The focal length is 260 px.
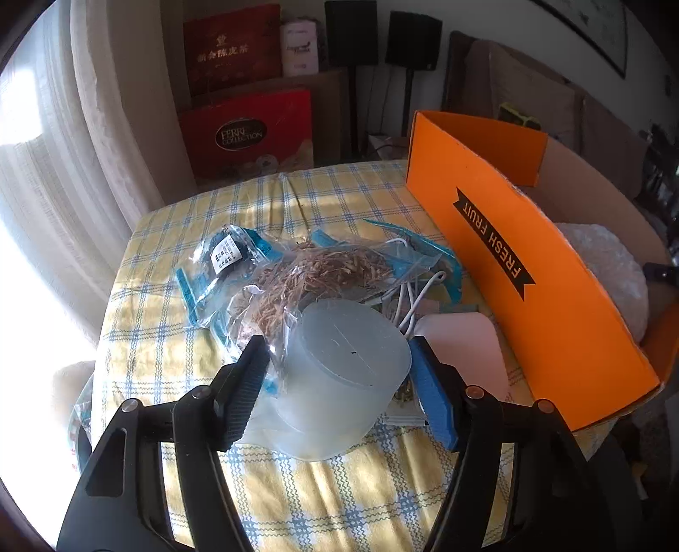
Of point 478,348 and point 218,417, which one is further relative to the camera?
point 478,348

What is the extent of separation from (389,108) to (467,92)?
341 mm

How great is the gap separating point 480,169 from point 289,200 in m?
0.189

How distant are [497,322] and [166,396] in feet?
0.792

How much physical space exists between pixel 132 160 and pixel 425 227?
1.204 feet

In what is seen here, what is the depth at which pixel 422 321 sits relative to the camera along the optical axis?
0.134 meters

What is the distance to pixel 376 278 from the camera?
0.418 feet

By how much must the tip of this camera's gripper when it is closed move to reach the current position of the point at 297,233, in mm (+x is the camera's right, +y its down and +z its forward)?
(-36, -71, 103)

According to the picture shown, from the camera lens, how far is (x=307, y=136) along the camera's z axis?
0.542 metres

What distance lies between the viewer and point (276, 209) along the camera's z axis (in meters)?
0.258

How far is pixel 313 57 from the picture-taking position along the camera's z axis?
19.68 inches

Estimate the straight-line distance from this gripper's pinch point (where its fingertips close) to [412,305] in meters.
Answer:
0.043

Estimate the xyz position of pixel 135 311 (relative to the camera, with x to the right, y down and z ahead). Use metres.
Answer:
(-0.177, 0.033, 0.179)

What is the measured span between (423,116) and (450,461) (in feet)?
0.898

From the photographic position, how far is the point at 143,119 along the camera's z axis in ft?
0.808

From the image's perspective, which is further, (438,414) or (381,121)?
(381,121)

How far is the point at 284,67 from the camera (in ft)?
1.637

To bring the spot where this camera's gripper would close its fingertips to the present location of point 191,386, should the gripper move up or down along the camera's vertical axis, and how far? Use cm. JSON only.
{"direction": "down", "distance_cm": 3.9}

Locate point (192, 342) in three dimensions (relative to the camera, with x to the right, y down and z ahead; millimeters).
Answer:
(-103, 49, 162)

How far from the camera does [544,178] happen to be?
0.944 ft

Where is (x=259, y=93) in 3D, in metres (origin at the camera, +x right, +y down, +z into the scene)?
(-0.170, -0.396, 0.459)

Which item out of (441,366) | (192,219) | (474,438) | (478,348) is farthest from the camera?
(192,219)

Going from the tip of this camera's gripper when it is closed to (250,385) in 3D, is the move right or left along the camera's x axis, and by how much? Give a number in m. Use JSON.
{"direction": "left", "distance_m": 0.031}

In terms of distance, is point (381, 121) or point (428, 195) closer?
point (428, 195)

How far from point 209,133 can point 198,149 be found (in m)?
0.044

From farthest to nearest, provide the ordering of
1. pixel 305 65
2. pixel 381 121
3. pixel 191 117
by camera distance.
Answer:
pixel 381 121 → pixel 305 65 → pixel 191 117

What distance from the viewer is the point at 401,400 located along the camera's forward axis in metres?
0.135
